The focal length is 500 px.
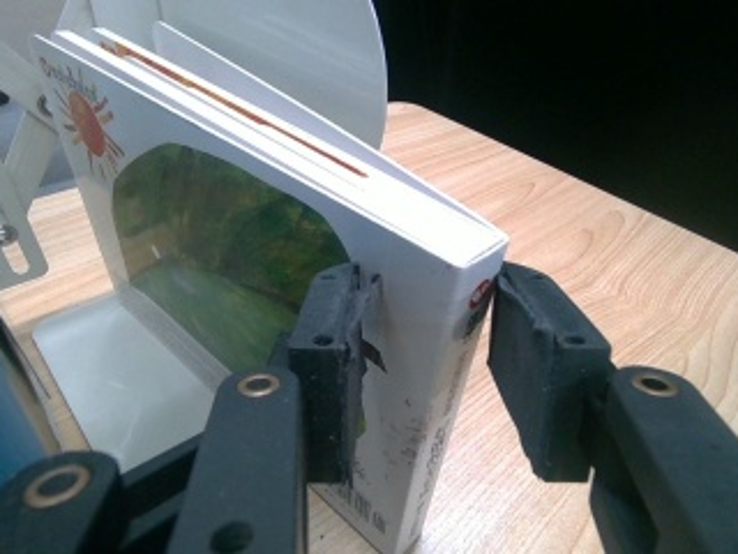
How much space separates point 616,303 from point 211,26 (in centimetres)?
24.7

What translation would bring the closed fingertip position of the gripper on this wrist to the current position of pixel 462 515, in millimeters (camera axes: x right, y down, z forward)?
(23, 81, 70)

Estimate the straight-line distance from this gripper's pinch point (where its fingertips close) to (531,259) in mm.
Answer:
215

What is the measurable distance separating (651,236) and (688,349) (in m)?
0.109

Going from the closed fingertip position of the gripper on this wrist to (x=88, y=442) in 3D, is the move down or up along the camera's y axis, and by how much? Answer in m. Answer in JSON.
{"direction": "down", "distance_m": 0.056}

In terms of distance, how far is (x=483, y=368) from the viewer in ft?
0.783

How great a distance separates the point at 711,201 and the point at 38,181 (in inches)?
35.50

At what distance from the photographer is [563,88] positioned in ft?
3.375

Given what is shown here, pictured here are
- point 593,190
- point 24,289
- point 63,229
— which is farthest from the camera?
point 593,190

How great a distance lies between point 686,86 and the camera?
79.3 centimetres

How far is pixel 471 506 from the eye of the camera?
18.6cm

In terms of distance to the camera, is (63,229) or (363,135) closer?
(363,135)

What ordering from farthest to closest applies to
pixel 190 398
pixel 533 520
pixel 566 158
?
pixel 566 158, pixel 190 398, pixel 533 520

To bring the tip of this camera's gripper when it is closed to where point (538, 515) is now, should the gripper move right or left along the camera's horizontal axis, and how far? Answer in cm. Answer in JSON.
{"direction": "right", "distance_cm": 5.2}

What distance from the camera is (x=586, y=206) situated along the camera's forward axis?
36.5 cm

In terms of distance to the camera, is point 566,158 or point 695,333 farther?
point 566,158

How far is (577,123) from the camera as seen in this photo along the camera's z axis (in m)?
1.009

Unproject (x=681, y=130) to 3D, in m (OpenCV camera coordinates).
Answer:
(0.517, -0.242, 0.813)

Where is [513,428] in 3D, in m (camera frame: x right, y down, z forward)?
(0.062, 0.065, 0.214)

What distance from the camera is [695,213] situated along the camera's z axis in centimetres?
81.6

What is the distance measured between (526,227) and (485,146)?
0.121 metres

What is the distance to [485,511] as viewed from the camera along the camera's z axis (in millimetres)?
185

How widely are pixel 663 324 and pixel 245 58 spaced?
0.818ft

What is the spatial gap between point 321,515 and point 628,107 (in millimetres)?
948

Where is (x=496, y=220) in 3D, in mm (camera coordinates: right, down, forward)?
(87, -39, 340)

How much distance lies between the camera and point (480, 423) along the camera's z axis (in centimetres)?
21.5

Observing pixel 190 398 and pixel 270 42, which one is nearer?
pixel 270 42
